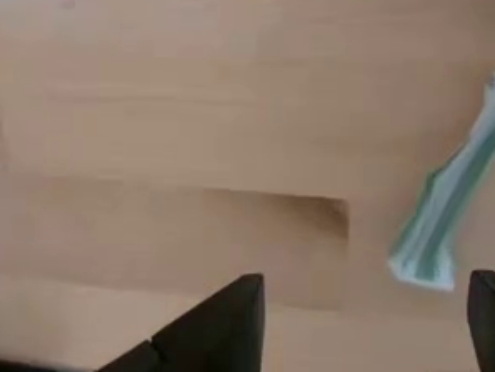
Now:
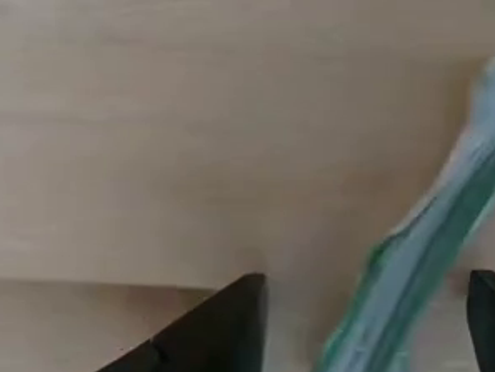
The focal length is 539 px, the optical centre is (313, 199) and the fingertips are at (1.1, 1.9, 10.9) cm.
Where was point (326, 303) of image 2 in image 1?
[400, 206]
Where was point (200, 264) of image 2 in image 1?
[331, 183]
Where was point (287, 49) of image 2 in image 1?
[380, 64]
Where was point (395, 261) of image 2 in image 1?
[441, 183]
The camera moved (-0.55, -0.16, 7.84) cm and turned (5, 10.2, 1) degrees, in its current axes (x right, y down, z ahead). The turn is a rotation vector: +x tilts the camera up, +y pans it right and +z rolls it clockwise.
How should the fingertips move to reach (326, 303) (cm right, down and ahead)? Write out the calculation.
Same point in image 1: (400, 206)
Lens distortion: small
Without the rotation = (400, 206) rotated by (-5, -10.2, -1) degrees = (304, 252)
Disparity in y = 252 - 303 = -51 px
Pixels from centre = 252 - 199 = 53 px
Depth = (focal length · move down - pixels from centre · move ahead) / disparity = (539 · (-0.16) - 53 · 7.84) / (-51) = (-86.24 - 415.52) / (-51) = -501.76 / (-51) = 9.8 cm
Right of the camera = (x - centre x) · depth / focal length = (326 - 313) · 9.8 / 539 = 0.2 cm
Down from the camera = (y - centre y) · depth / focal length = (303 - 199) · 9.8 / 539 = 1.9 cm
From the fingertips = (right, down, depth) - fingertips = (0.2, 1.9, 9.8) - (1.1, 1.9, 10.9) = (-0.9, 0.0, -1.1) cm
Would the fingertips close on that exact spot? yes
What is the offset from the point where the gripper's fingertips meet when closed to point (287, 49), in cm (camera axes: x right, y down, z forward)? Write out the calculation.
Same point in image 1: (380, 64)
Lens distortion: small
Without the rotation = (380, 64) rotated by (-5, -10.2, -1) degrees = (281, 113)
Disparity in y = 113 - 49 = 64 px
Pixels from centre = 113 - 199 = -86 px
Depth = (focal length · move down - pixels from centre · move ahead) / disparity = (539 · (-0.16) - (-86) · 7.84) / 64 = (-86.24 - (-674.24)) / 64 = 588 / 64 = 9.2 cm
Right of the camera = (x - centre x) · depth / focal length = (287 - 313) · 9.2 / 539 = -0.4 cm
Down from the camera = (y - centre y) · depth / focal length = (49 - 199) · 9.2 / 539 = -2.6 cm
From the fingertips = (right, down, depth) - fingertips = (-0.4, -2.6, 9.2) - (1.1, 1.9, 10.9) = (-1.5, -4.5, -1.7) cm
Would the fingertips close on that exact spot? no
